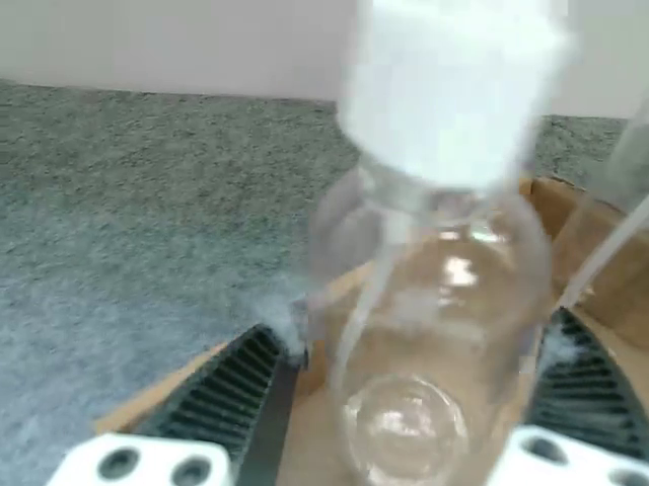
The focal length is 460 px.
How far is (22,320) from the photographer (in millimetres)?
184

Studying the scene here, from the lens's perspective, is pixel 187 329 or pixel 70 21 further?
pixel 70 21

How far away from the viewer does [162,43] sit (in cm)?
28.4

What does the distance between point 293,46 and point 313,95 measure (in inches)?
1.22

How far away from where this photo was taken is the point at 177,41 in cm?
28.0

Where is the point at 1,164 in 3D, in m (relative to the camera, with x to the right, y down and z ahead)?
(-0.186, -0.045, 0.264)

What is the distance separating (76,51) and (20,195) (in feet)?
0.403

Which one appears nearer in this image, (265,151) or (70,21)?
(265,151)

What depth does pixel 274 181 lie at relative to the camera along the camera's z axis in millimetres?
228

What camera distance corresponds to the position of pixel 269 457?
0.094 metres

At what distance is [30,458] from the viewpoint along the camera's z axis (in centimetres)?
14.5

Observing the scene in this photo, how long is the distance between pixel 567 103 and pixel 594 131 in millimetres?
22

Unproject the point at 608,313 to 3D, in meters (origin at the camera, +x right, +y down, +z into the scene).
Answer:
(0.095, 0.024, 0.152)

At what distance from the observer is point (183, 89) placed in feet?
0.996

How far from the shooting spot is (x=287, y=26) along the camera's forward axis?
0.254 metres

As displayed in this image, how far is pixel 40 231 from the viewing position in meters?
0.221

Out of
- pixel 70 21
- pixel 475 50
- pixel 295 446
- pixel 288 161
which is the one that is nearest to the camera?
pixel 475 50

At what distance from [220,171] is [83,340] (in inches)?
4.13

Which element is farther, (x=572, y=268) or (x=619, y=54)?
(x=619, y=54)

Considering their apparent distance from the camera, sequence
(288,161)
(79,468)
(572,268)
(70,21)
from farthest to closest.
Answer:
(70,21) > (288,161) > (572,268) > (79,468)

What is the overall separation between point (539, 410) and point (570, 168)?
160mm

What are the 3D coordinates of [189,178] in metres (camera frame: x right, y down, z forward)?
(-0.070, -0.033, 0.237)
